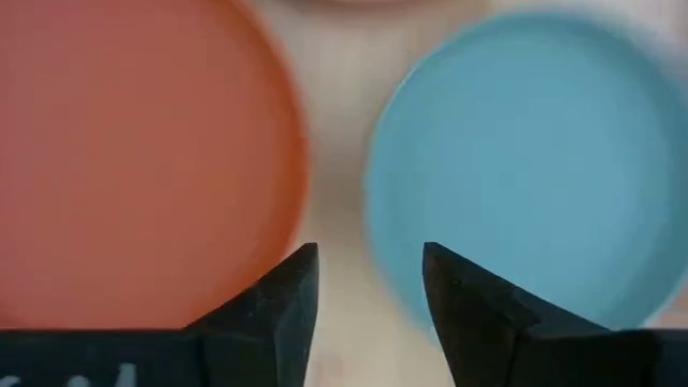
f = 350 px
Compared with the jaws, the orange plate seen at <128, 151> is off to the left.
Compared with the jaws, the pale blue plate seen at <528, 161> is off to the right.
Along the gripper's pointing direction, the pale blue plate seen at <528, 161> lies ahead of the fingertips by 9.7cm.
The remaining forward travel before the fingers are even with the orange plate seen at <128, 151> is 8.2cm.
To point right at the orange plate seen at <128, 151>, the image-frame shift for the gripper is up.
